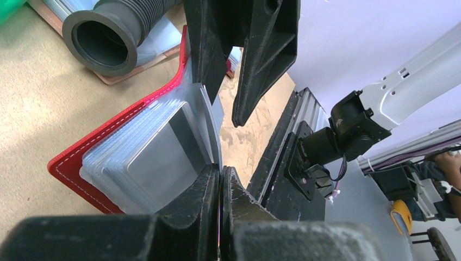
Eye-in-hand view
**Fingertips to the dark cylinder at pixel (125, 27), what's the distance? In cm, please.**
13.4 cm.

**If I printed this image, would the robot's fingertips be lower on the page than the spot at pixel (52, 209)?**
No.

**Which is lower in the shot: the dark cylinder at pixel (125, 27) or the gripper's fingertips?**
The gripper's fingertips.

